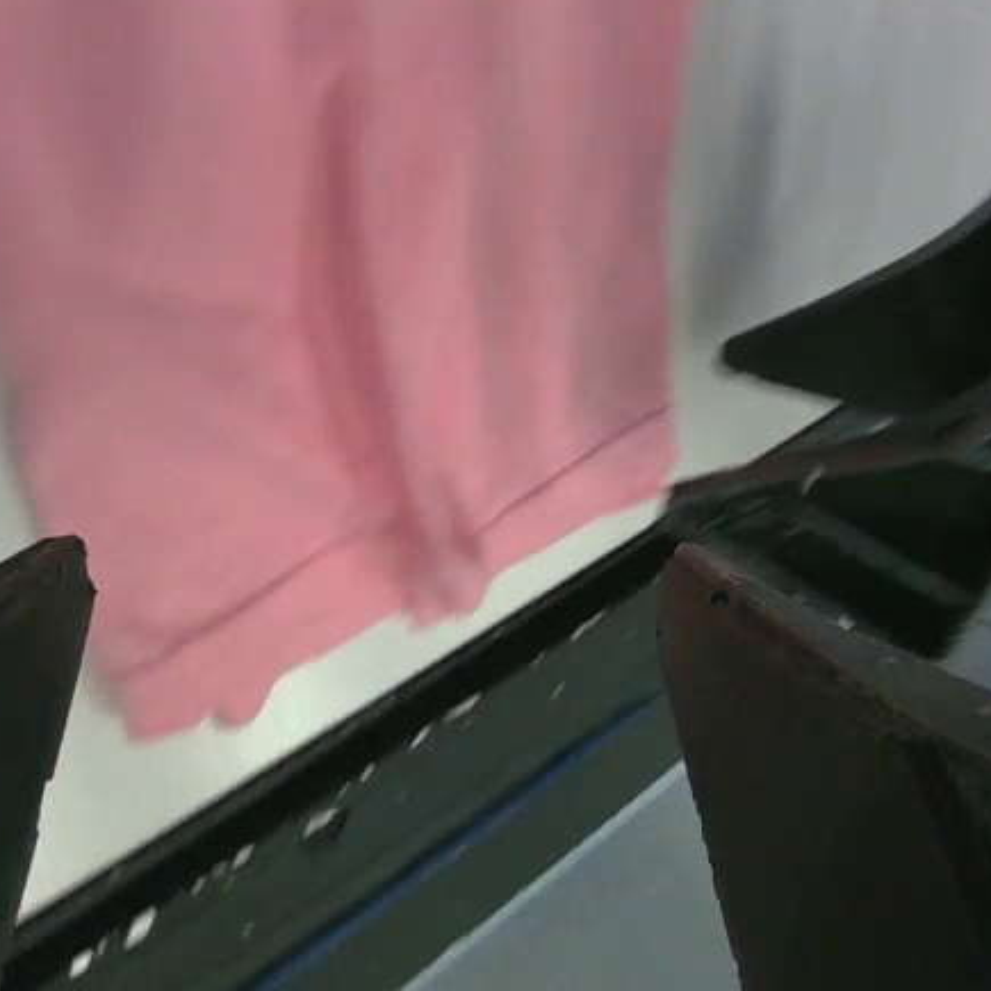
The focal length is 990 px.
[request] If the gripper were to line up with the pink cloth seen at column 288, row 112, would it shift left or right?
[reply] Pretty sure it's left.
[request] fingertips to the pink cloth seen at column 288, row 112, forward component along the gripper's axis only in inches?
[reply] Something like 4.8 inches.
